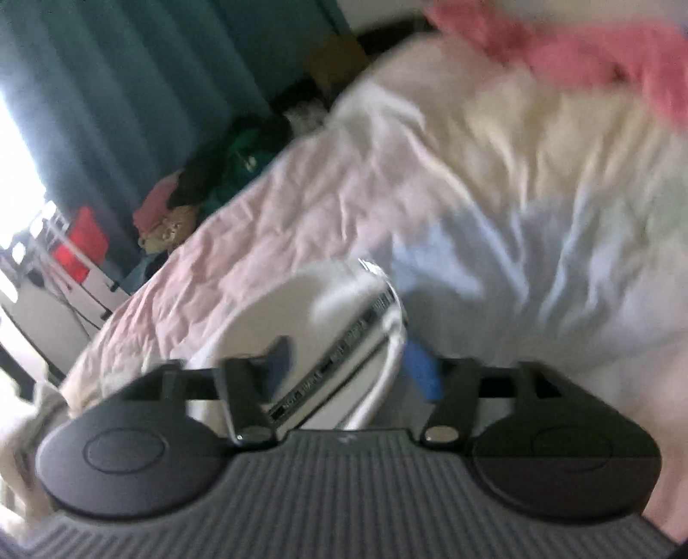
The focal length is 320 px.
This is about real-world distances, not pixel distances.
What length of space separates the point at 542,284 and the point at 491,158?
0.634 ft

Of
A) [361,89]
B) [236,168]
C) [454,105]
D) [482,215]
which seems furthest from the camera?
[236,168]

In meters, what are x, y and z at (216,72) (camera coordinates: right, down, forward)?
(-0.645, -0.947, 1.237)

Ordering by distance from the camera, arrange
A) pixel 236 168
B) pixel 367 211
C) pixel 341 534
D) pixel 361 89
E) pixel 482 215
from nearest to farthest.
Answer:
pixel 341 534 → pixel 482 215 → pixel 367 211 → pixel 361 89 → pixel 236 168

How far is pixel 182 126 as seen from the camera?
1.260m

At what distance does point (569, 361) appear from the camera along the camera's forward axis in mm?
181

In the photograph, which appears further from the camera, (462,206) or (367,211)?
(367,211)

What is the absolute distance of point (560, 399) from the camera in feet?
0.194

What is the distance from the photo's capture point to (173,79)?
1141 millimetres

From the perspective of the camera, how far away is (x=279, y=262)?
15.52 inches

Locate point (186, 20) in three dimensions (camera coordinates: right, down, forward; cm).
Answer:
(-78.2, -118.5, 103.5)

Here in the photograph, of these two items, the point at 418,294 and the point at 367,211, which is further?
the point at 367,211

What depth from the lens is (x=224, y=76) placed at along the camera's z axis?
1267mm

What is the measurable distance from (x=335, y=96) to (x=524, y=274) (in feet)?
4.244

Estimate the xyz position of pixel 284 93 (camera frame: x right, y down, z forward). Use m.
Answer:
(-0.343, -0.909, 1.462)

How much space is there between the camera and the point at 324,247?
383mm

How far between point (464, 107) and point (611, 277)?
0.373 meters

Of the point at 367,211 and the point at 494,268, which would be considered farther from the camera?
the point at 367,211

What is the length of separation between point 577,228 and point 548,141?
157 mm

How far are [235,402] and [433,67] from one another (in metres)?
0.647

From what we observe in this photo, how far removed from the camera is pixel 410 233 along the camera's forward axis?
1.069 feet

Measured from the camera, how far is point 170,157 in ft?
4.199

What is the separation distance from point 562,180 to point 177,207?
1.268 metres
